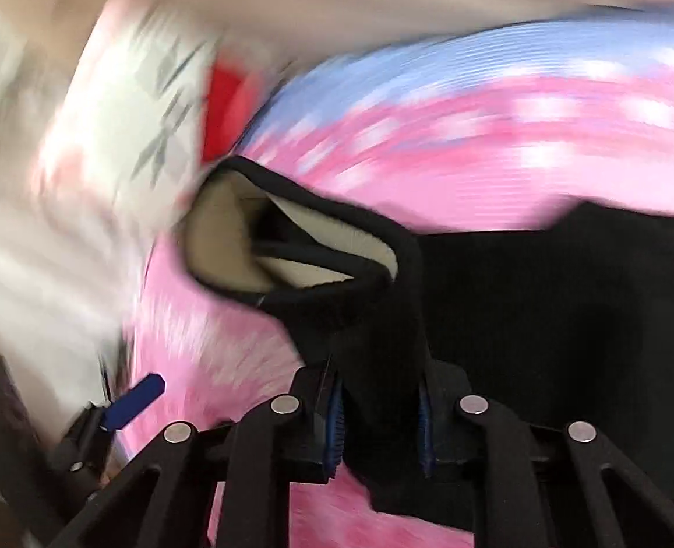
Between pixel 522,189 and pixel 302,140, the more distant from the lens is pixel 302,140.
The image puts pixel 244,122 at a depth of 538 millimeters.
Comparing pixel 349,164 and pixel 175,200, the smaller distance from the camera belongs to pixel 349,164.
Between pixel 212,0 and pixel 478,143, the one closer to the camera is pixel 478,143.
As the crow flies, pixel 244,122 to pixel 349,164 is 278 millimeters.
